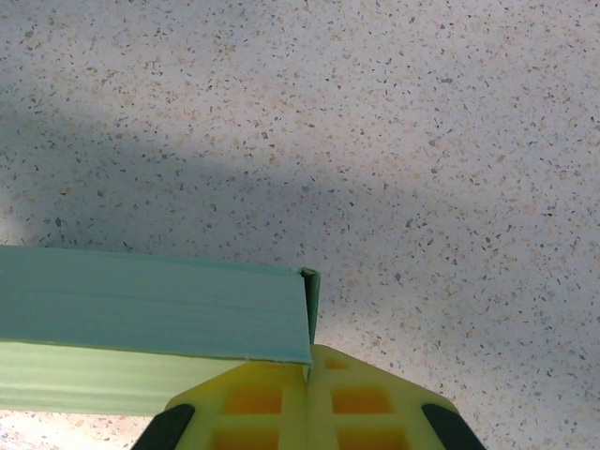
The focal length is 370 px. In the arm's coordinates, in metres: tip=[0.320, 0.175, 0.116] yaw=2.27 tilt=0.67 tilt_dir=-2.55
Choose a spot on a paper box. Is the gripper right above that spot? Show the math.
Paper box: pixel (150, 314)
Where the gripper would land: (290, 334)
Offset right in the image ~ -0.036 m
Offset up in the image ~ 0.013 m
Image right, in the arm's axes = (cos(yaw), sin(yaw)) = (cos(2.27), sin(2.27)) = (-0.644, 0.765)
Image up, in the arm's axes = (-sin(yaw), cos(yaw)) = (-0.765, -0.644)
Move = offset right * image right + offset up * image up = -0.036 * (-0.644, 0.765) + 0.013 * (-0.765, -0.644) = (0.013, -0.036) m
Target = tip + move = (0.320, 0.175) + (0.013, -0.036) = (0.333, 0.139) m
Distance to move = sqrt(0.013**2 + (-0.036)**2) = 0.038 m
Lined up (within 0.02 m)? 0.038 >= 0.02, so no
